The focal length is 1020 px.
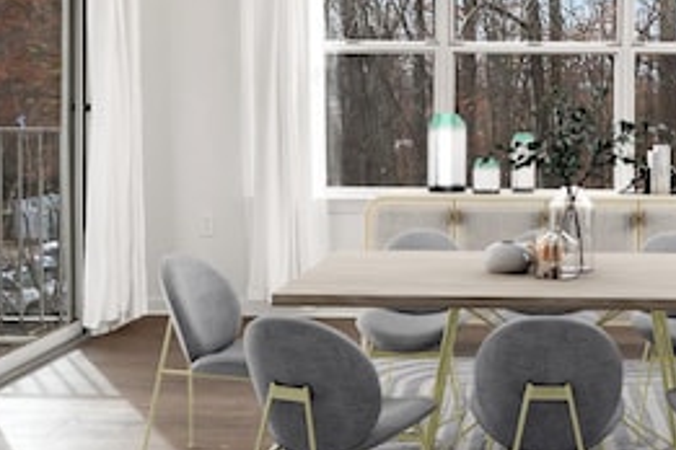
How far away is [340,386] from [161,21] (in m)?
3.99

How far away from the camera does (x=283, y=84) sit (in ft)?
18.8

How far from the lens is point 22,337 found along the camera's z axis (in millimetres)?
5422

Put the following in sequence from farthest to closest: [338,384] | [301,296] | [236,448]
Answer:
[236,448], [301,296], [338,384]

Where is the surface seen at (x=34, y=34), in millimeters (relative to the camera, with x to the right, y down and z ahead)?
(-1471, -954, 5330)

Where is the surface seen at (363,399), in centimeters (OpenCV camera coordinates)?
(7, 41, 251)

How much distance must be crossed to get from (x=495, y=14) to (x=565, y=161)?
257cm

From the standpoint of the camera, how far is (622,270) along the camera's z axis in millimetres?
3339

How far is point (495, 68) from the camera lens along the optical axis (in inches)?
229

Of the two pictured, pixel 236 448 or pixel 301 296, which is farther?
pixel 236 448

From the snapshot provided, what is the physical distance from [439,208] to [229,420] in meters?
1.82

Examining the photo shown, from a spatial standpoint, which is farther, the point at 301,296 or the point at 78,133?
the point at 78,133

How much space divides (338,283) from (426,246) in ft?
3.47

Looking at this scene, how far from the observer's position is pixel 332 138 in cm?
608

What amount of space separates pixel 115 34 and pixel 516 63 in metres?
2.18

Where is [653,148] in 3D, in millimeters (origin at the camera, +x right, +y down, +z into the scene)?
(1738, -410, 5470)

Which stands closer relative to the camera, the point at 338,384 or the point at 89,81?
the point at 338,384

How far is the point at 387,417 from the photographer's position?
107 inches

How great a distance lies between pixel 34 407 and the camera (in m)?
4.53

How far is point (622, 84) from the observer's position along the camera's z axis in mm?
5654

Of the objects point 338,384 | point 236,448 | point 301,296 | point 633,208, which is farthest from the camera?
point 633,208

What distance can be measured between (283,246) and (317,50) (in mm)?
1110

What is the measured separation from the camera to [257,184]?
5.83 m
